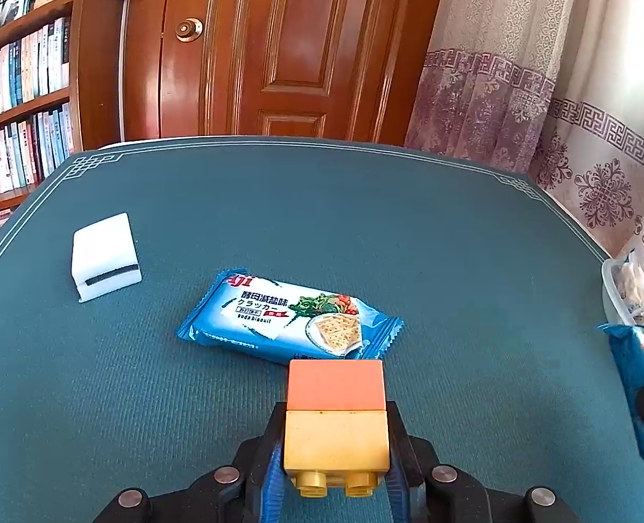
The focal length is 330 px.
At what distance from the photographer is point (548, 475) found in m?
0.119

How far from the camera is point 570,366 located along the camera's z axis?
185mm

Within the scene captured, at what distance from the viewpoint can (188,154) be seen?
375 millimetres

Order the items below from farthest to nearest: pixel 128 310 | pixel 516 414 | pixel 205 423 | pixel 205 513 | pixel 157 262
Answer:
1. pixel 157 262
2. pixel 128 310
3. pixel 516 414
4. pixel 205 423
5. pixel 205 513

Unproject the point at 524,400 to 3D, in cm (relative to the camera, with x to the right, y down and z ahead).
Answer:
(12.2, 7.8, 15.8)

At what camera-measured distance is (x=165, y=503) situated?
0.199 ft

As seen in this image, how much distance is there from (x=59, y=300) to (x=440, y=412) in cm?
24.9

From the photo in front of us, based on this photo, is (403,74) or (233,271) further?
(403,74)

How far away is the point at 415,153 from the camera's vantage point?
479 millimetres

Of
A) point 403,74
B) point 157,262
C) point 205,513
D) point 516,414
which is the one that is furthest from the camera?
point 403,74

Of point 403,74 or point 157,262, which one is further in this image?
point 403,74

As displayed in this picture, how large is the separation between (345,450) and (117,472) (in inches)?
4.15

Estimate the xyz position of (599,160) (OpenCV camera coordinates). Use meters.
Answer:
(0.470, -0.209, 0.411)

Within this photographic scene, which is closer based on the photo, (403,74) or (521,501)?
(521,501)

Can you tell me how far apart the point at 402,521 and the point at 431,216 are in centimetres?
29.4

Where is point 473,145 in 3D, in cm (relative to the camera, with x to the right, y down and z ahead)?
(27.9, -23.1, 55.7)

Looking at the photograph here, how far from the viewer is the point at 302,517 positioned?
102 millimetres

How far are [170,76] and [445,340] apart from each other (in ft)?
3.129

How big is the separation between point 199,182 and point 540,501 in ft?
1.140

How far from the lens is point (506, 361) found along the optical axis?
18.2cm

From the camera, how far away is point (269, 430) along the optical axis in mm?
91

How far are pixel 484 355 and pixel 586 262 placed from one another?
278 millimetres

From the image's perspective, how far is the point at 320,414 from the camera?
93mm
